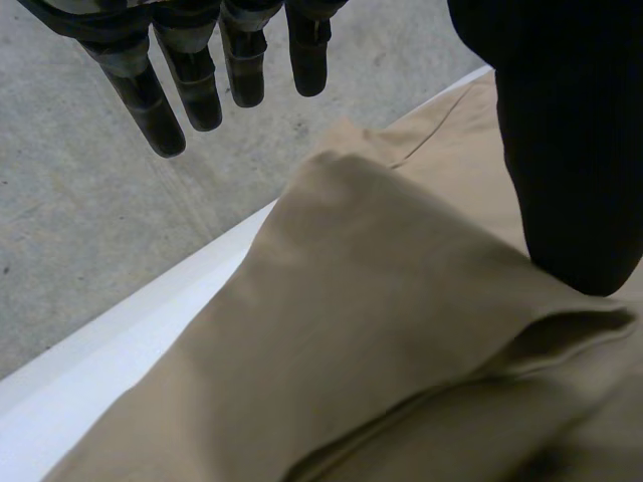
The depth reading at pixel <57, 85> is forty-five centimetres.
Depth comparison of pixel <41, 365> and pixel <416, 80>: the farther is pixel <416, 80>.
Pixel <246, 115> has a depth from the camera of fifty-seven centimetres.
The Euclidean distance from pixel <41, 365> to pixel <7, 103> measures twenty-nine centimetres.
